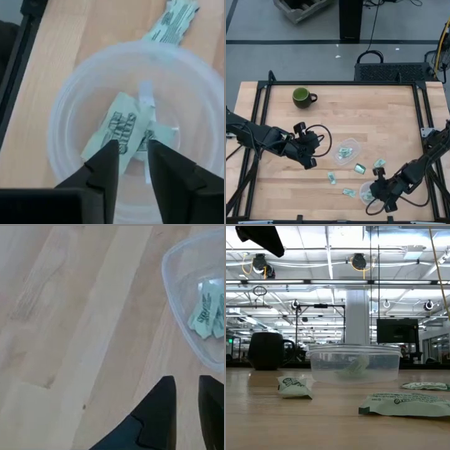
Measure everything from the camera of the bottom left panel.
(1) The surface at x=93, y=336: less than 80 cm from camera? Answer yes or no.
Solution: Yes.
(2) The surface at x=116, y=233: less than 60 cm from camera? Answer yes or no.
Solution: Yes.
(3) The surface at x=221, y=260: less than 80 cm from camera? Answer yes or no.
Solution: Yes.
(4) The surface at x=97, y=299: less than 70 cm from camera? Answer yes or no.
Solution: Yes.
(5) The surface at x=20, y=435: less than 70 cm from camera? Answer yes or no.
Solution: Yes.
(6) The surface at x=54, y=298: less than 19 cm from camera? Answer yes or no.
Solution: No.
